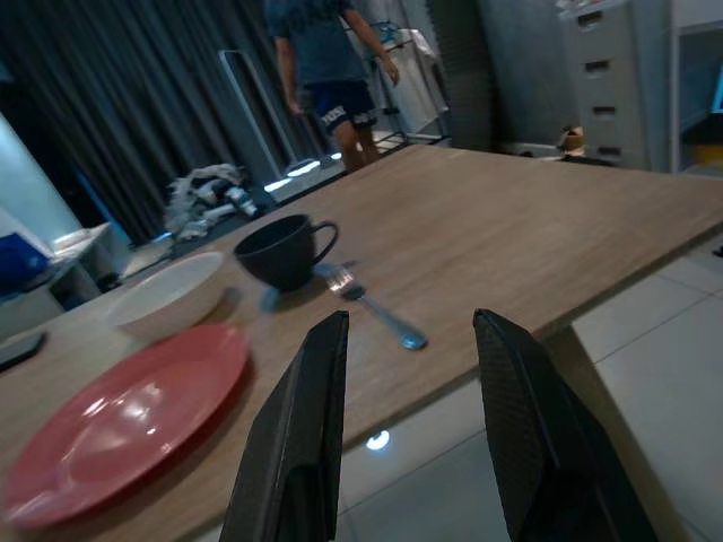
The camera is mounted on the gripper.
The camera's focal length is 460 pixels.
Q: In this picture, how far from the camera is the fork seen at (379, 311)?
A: About 16.0 in
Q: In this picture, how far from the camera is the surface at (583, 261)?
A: About 13.7 in
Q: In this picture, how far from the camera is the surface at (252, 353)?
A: About 16.5 in
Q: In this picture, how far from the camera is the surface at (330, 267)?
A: About 20.7 in
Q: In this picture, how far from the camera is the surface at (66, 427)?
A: About 16.5 in
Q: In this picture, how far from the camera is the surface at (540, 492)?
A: About 2.6 in
